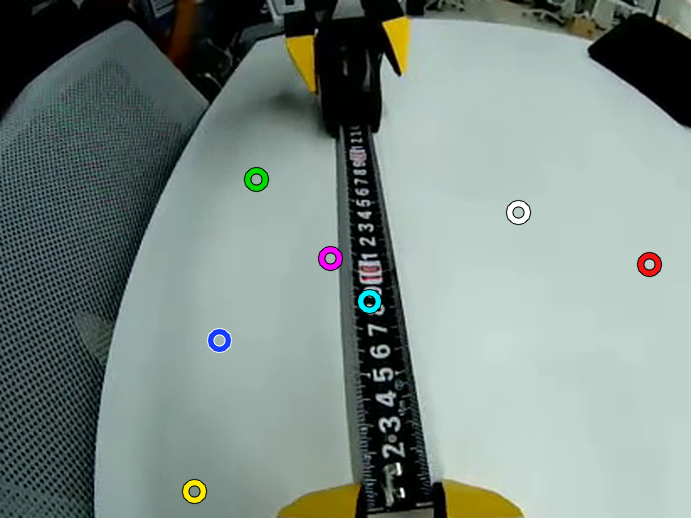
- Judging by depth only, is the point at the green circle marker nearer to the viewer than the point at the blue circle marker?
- no
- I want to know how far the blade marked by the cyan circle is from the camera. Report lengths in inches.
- 6.3in
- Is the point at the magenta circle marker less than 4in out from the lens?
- no
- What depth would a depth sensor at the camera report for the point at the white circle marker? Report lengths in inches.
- 7.7in
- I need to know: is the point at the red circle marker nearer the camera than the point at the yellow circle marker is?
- no
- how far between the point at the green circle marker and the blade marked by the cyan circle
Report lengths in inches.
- 5.4in
